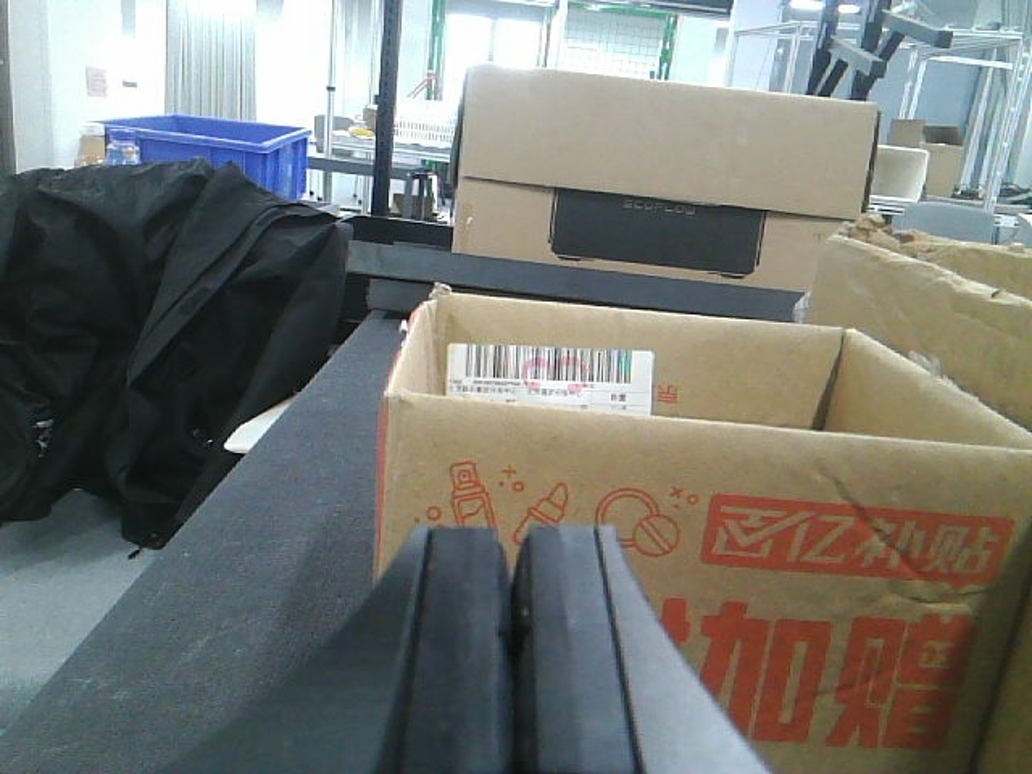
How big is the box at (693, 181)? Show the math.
Real span ≈ 47.1 cm
Edges: (460, 157), (864, 200)
Span in the image = √((864 − 460)² + (200 − 157)²) = 406 px
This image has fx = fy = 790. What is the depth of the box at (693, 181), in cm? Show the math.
Distance = focal length × real span / span in the image = 790 × 47.1 / 406 = 91.6 cm
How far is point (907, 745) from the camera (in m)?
0.262
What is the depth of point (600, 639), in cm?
7.8
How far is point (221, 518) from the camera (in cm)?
47.1
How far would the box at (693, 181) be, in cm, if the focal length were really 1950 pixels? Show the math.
Distance = focal length × real span / span in the image = 1950 × 47.1 / 406 = 226.2 cm
